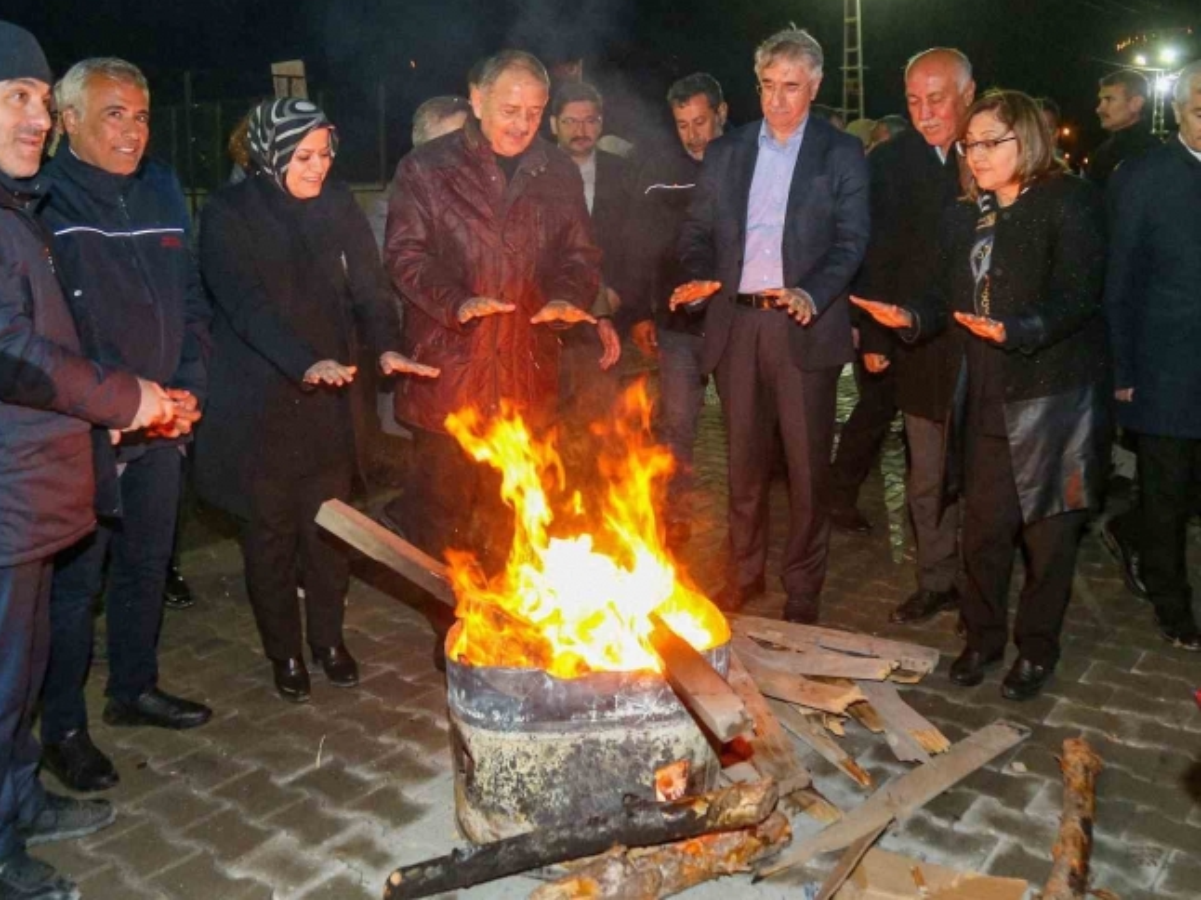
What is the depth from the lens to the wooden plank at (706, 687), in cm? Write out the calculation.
Edges: (649, 616), (749, 732)
Real size across the line of sight ≈ 43.9 cm
Apparent size = √((749 - 649)² + (732 - 616)²) = 153 px
Focal length ≈ 1060 px
Depth = focal length · real size / apparent size = 1060 · 43.9 / 153 = 304.1 cm
